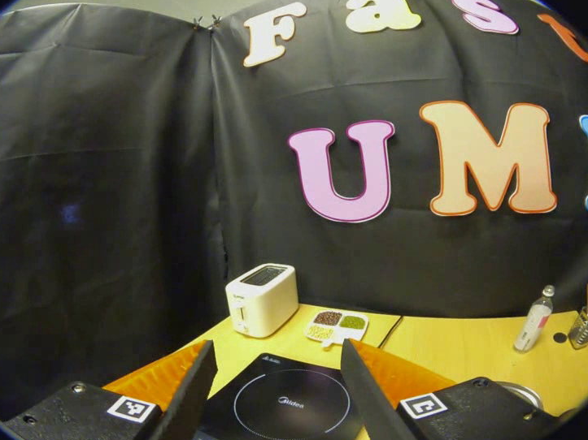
Question: What is the true 3D distance from the spot at pixel (425, 110) to the black induction cooktop located at (284, 419), in centimeters?
Answer: 73.7 cm

Question: How far away from the viewer does the black induction cooktop located at (284, 419) sit, in centimeters?
Answer: 27.8 cm

Question: Which of the spot at pixel (219, 273) and the spot at pixel (277, 81) is at the greater distance from the camera?
Answer: the spot at pixel (219, 273)

Question: Ranking the spot at pixel (221, 324) and the spot at pixel (425, 110) by distance from the camera, which comes out farther?
Answer: the spot at pixel (221, 324)

Question: please estimate depth for the spot at pixel (145, 248)
In centimeters, please.
Answer: 61.2 cm

Question: Camera-to-spot at pixel (311, 127) range, in centimeters?
Answer: 65.1 cm

Question: What is the Euclidean distance between the spot at pixel (307, 98) and the spot at pixel (277, 81), in centimeters?
Answer: 12.8 cm

Question: i need the depth for the spot at pixel (307, 98)
In centimeters, please.
Answer: 63.7 cm

